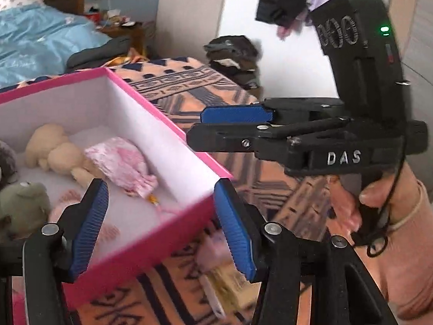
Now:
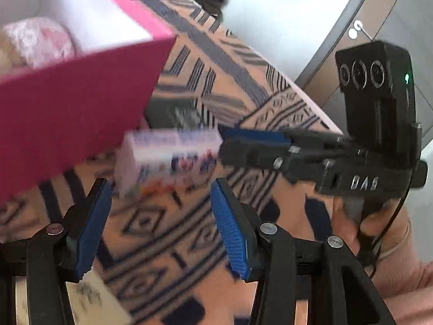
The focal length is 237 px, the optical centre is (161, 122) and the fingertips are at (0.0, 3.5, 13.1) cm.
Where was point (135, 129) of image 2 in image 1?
[204, 228]
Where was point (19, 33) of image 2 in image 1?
[100, 158]
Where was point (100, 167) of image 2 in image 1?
[182, 259]
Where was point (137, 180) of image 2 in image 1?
[215, 265]
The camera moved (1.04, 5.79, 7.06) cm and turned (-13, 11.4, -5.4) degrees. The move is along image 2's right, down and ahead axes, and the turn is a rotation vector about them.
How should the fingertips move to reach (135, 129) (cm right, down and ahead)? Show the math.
Match in image 1: (204, 228)
Lens distortion: too large to triangulate
Depth ≈ 20.5 cm
Right of the camera = (x − centre x) × depth ÷ focal length = (135 − 161) × 20.5 ÷ 237 = -2.2 cm
Down from the camera = (y − centre y) × depth ÷ focal length = (129 − 122) × 20.5 ÷ 237 = 0.6 cm
Offset = (right, down, depth) − fingertips = (-2.2, 0.6, 20.5) − (0.0, 3.5, 13.1) = (-2.2, -2.9, 7.4) cm
Between the fingers? no
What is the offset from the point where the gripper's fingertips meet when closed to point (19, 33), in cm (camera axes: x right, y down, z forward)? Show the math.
Match in image 1: (100, 158)
Lens distortion: too large to triangulate
Depth ≈ 18.9 cm
Right of the camera ≈ -13.9 cm
Down from the camera ≈ -8.7 cm
Offset = (right, down, depth) − fingertips = (-13.9, -8.7, 18.9) − (0.0, 3.5, 13.1) = (-13.9, -12.2, 5.8) cm
Between the fingers? no
